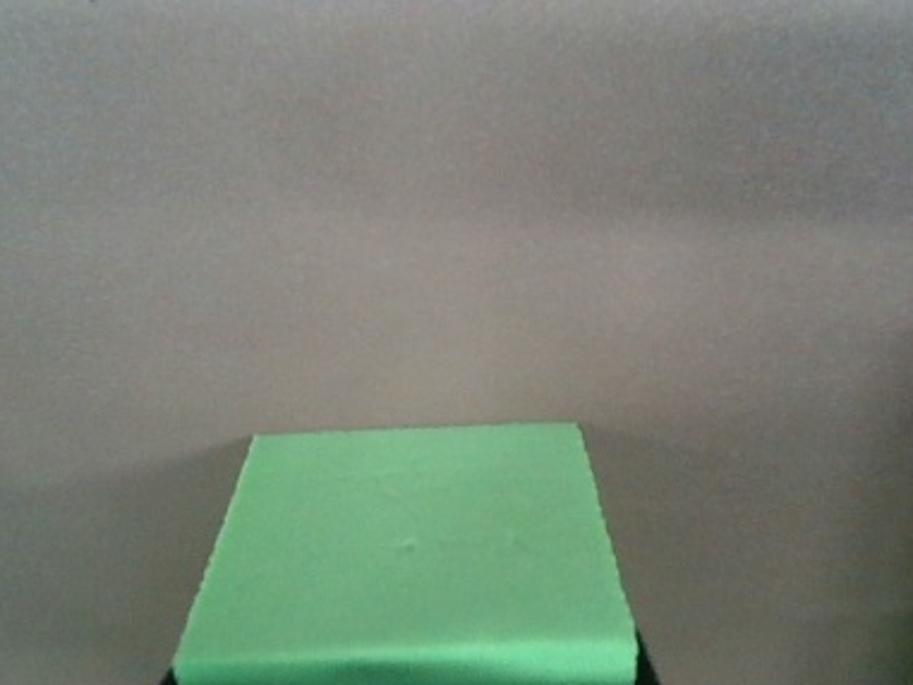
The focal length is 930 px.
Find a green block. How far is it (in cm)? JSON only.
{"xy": [406, 664], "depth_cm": 12.0}
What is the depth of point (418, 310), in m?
0.161
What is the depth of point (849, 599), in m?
0.190
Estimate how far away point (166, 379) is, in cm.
16.4
